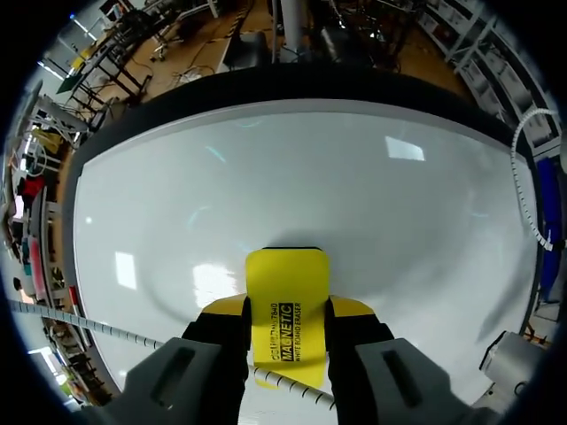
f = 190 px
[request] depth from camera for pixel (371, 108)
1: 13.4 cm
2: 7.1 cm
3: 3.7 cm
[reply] 1: 13.4 cm
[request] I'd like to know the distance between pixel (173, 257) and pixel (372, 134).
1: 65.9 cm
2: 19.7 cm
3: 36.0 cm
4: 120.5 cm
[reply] 2: 19.7 cm
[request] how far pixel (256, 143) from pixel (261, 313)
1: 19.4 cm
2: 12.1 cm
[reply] 2: 12.1 cm
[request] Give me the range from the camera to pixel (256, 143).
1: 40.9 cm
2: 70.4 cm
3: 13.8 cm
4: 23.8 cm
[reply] 3: 13.8 cm
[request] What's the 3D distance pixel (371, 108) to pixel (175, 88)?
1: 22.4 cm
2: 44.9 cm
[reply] 1: 22.4 cm
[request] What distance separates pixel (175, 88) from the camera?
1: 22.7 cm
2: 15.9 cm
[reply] 2: 15.9 cm
